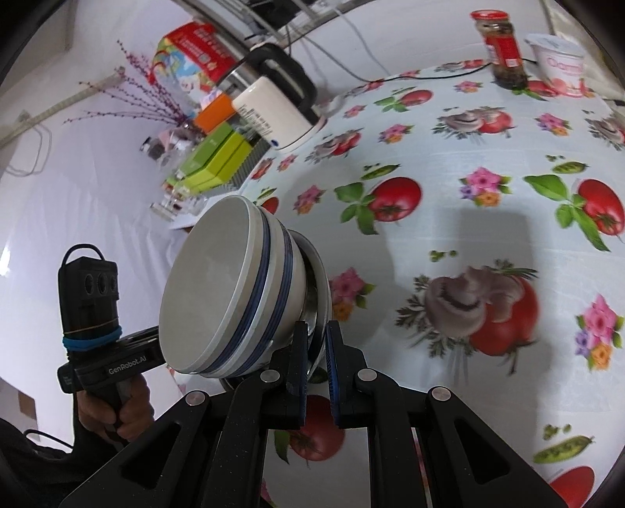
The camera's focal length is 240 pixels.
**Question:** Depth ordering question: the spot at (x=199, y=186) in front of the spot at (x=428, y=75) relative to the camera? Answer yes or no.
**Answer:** no

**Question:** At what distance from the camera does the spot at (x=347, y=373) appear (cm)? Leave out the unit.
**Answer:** 7.9

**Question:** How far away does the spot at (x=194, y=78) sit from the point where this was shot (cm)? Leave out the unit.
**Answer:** 51.4

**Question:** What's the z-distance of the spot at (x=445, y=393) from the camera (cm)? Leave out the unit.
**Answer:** 6.3

